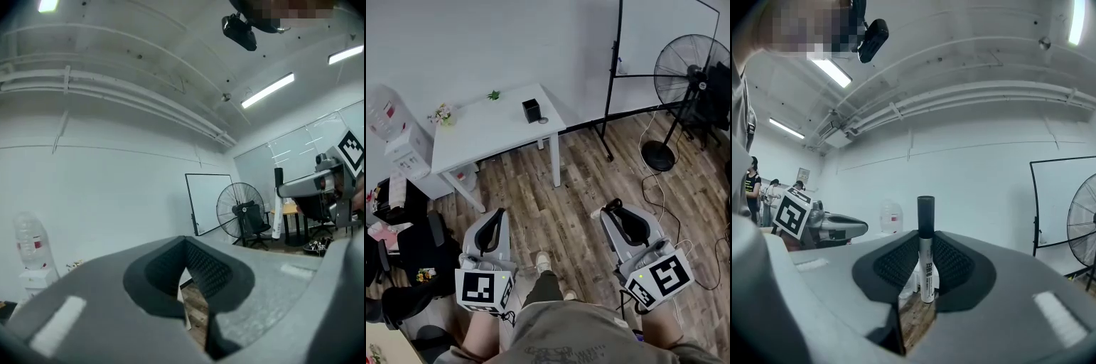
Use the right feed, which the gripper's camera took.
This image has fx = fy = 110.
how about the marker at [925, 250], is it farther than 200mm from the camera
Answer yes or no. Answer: No.
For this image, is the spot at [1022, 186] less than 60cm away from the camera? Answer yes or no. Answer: No.
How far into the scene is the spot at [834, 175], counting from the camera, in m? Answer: 3.026m.
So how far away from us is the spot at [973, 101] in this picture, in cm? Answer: 108.6cm.
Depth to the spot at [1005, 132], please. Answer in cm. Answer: 110.9cm.
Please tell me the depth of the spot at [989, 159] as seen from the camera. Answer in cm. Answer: 117.4cm.
